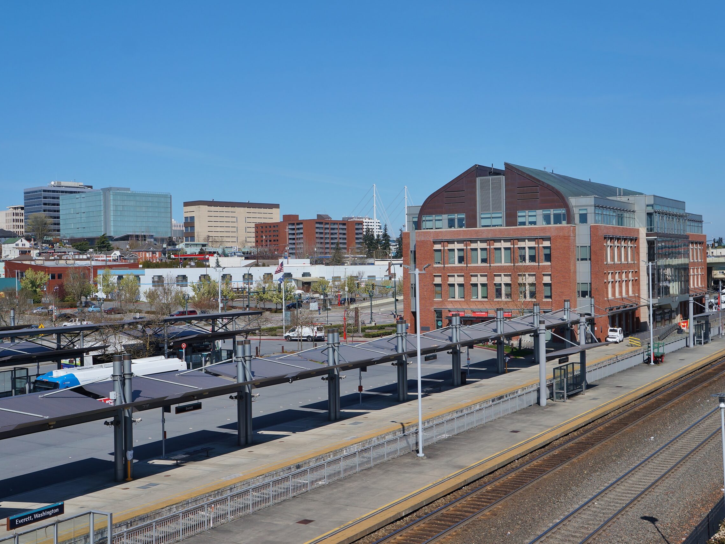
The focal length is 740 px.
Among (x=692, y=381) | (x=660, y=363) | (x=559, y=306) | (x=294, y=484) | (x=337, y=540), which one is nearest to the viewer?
(x=337, y=540)

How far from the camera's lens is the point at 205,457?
30.3m

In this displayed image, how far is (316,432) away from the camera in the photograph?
35.1 metres

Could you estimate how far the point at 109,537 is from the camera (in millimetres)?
17765

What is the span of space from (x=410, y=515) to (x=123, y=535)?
871cm

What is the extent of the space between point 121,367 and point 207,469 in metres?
5.34

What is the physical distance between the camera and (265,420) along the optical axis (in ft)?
127

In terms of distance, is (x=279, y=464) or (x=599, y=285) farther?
(x=599, y=285)

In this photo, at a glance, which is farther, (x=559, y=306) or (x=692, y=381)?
(x=559, y=306)

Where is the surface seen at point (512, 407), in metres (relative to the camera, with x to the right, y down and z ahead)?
(7.87, 7.13, 39.11)

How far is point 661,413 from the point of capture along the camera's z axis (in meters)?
39.9

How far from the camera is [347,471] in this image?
1042 inches

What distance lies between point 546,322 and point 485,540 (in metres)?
34.0

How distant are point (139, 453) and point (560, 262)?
54.2m

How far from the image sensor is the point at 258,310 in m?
66.4

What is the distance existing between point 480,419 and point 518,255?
44347 millimetres

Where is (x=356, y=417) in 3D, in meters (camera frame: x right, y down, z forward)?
(-0.33, 7.65, 39.03)

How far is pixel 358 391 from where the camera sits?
47.5 meters

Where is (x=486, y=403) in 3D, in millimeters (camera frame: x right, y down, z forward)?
(6225, 6625, 37452)

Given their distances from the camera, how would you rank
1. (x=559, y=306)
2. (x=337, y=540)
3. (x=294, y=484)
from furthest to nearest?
(x=559, y=306) > (x=294, y=484) > (x=337, y=540)

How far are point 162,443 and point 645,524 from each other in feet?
67.3

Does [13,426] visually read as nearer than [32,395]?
Yes

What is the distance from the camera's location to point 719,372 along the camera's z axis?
56014 mm
